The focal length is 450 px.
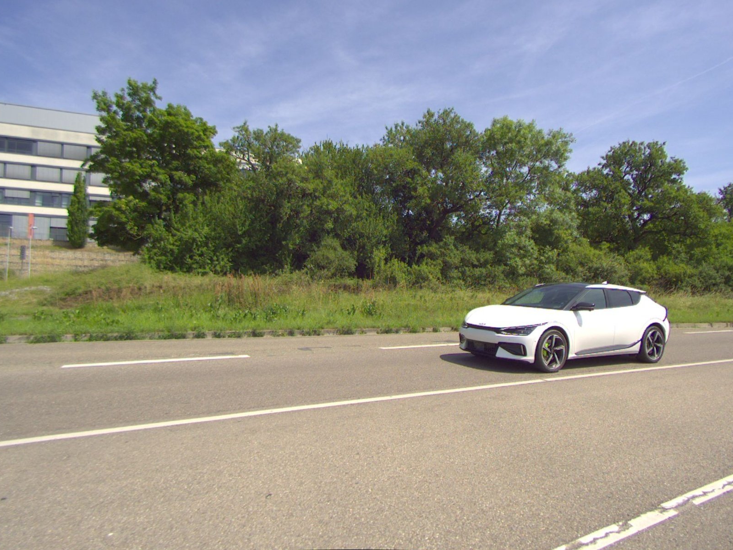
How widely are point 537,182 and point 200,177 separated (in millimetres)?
24155

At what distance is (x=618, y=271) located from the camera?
28396 mm

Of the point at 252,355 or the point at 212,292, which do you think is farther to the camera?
the point at 212,292

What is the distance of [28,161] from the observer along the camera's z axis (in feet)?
240

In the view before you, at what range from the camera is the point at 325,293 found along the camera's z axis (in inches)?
688

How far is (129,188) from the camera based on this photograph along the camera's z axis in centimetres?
2740

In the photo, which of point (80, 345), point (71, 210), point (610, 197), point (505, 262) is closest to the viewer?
point (80, 345)

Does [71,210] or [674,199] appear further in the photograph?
[71,210]

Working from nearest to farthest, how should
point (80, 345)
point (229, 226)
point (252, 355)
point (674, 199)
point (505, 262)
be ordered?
point (252, 355), point (80, 345), point (229, 226), point (505, 262), point (674, 199)

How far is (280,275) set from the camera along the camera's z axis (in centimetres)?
2354

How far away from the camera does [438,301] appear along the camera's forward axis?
59.4ft

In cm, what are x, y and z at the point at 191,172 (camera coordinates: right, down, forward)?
(-1171, -662, 3002)

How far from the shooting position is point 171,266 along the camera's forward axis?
83.5ft

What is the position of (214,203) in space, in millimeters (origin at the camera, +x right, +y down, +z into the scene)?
(-8923, -3996, 26317)

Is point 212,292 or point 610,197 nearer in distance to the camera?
point 212,292

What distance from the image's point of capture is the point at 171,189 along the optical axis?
1105 inches

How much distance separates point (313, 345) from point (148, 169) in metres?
23.0

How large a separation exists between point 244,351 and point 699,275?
33.1 m

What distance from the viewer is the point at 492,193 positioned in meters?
26.9

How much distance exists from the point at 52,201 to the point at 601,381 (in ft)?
291

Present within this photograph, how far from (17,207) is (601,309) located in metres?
89.0

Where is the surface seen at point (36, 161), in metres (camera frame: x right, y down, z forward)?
(-54.44, -18.03, 73.60)

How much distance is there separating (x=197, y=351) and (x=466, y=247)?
20190 mm
